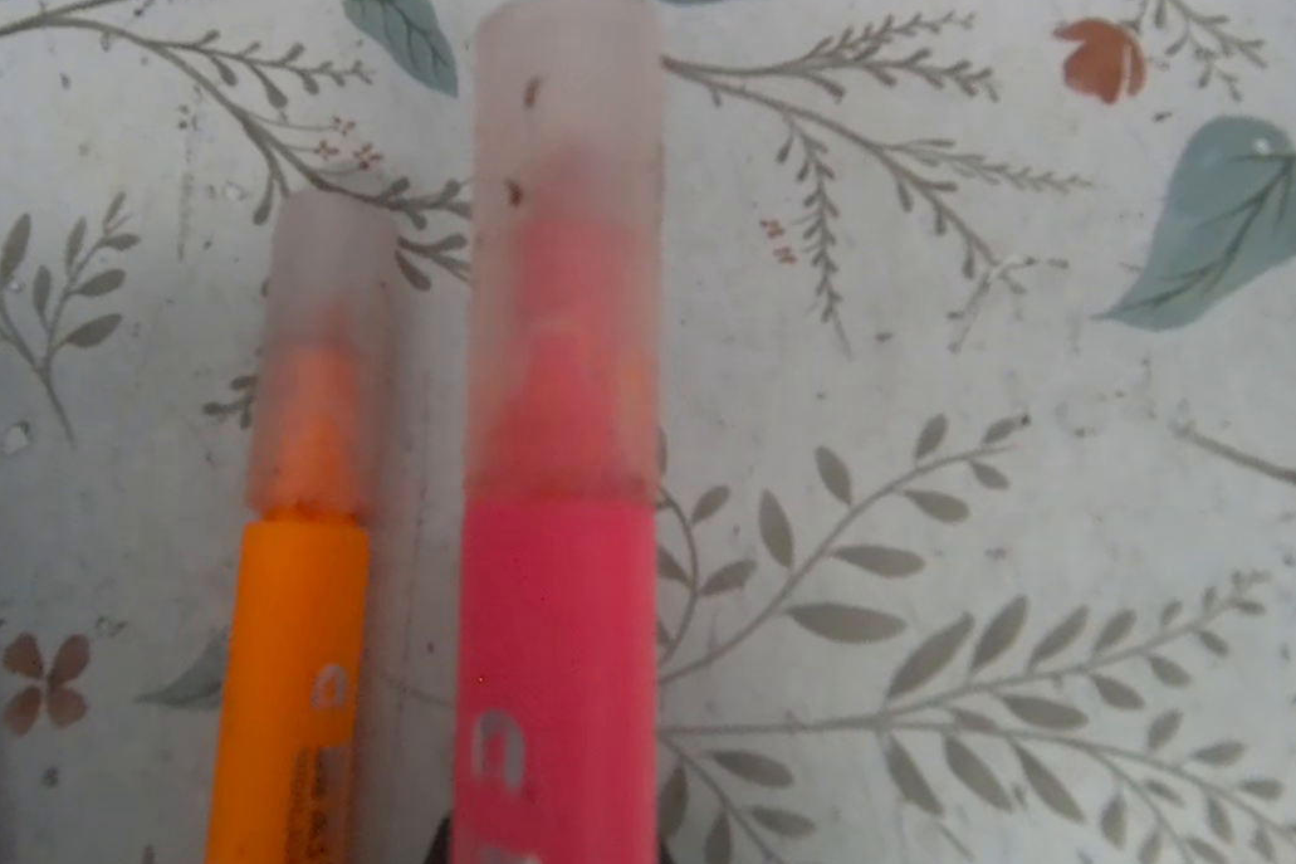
Which side of the frame should the arm head for if it wants to avoid the translucent pen cap at pixel (x=318, y=382): right or left?
Options: left | right
Answer: right
In a left-right flipped copy of this picture, which side would the pink pen at pixel (x=553, y=854) be on relative to the translucent pen cap at pixel (x=318, y=382), right or left?
Options: right | left
Answer: left
After applying np.flipud to the image, which would appear lower, the translucent pen cap at pixel (x=318, y=382) or the pink pen at pixel (x=553, y=854)?
Options: the translucent pen cap | the pink pen
Answer: the translucent pen cap
